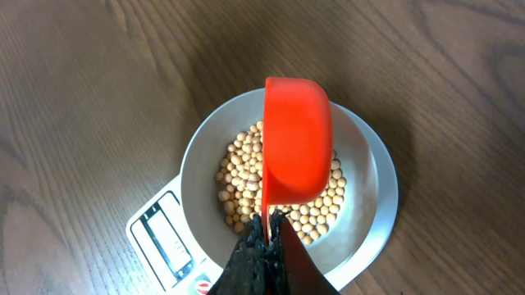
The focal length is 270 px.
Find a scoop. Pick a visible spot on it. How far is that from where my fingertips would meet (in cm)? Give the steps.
Where the fingertips would meet: pixel (259, 243), depth ≈ 9.5 cm
Scoop: pixel (298, 117), depth ≈ 10.2 cm
Ahead = object depth - fingertip depth = 10.2 - 9.5 = 0.7 cm
Right of the fingertips ≈ 1.5 cm
Down from the fingertips ≈ -4.6 cm
Total distance = √(ahead² + right² + down²) = √(0.7² + 1.5² + (-4.6)²) = 4.9 cm
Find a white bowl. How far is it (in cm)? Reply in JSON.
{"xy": [330, 251], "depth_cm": 16.2}
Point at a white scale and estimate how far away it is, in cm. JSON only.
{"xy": [183, 271], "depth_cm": 22.2}
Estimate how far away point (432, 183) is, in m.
0.220
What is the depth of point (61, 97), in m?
0.314
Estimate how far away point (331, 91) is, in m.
0.255
